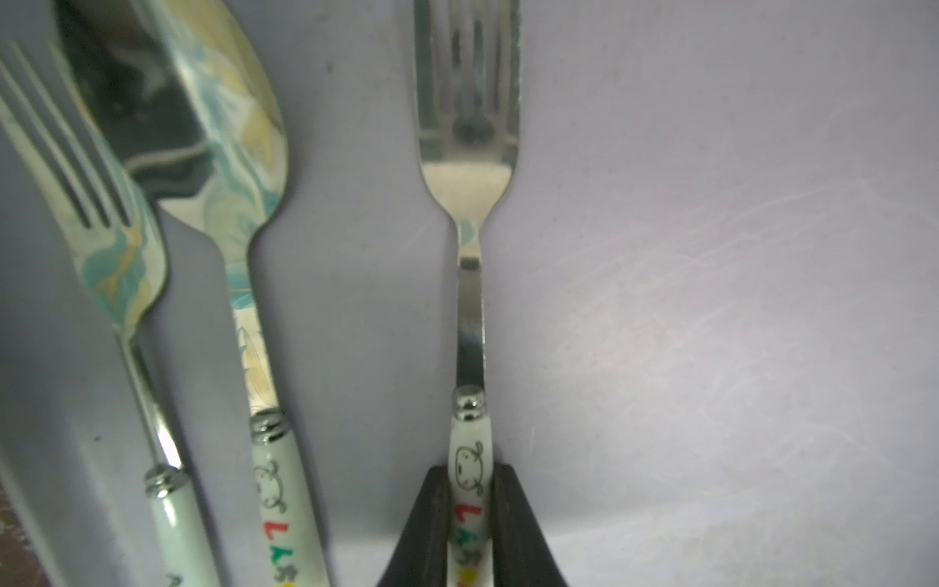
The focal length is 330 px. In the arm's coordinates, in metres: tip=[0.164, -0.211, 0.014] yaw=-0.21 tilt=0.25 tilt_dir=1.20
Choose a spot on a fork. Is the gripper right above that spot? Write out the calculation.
Fork: pixel (105, 221)
Spot straight below the gripper: (469, 478)
Offset right in the image ≈ -0.085 m
Offset up in the image ≈ 0.069 m
Image right, in the arm's axes = (cos(yaw), sin(yaw)) = (cos(-0.21), sin(-0.21)) = (0.978, -0.208)
Image up, in the arm's axes = (-sin(yaw), cos(yaw)) = (0.208, 0.978)
Move = offset right · image right + offset up · image up = -0.085 · (0.978, -0.208) + 0.069 · (0.208, 0.978) = (-0.069, 0.085) m
Goal = tip + move = (0.164, -0.211) + (-0.069, 0.085) = (0.095, -0.126) m
Length of the move = √((-0.069)² + 0.085²) = 0.109 m
Lined up (within 0.02 m)? 0.109 ≥ 0.02, so no
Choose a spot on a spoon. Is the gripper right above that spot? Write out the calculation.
Spoon: pixel (174, 88)
Spot straight below the gripper: (469, 478)
Offset right in the image ≈ -0.053 m
Offset up in the image ≈ 0.091 m
Image right, in the arm's axes = (cos(yaw), sin(yaw)) = (cos(-0.21), sin(-0.21)) = (0.978, -0.208)
Image up, in the arm's axes = (-sin(yaw), cos(yaw)) = (0.208, 0.978)
Move = offset right · image right + offset up · image up = -0.053 · (0.978, -0.208) + 0.091 · (0.208, 0.978) = (-0.033, 0.100) m
Goal = tip + move = (0.164, -0.211) + (-0.033, 0.100) = (0.131, -0.111) m
Length of the move = √((-0.033)² + 0.100²) = 0.105 m
Lined up (within 0.02 m)? 0.105 ≥ 0.02, so no
